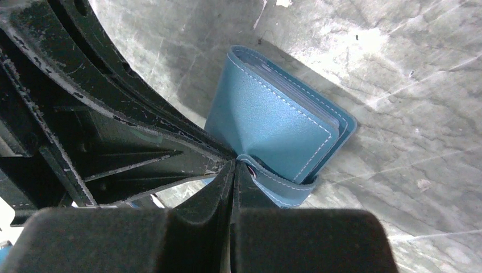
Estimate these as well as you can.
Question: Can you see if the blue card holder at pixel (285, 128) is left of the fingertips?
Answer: no

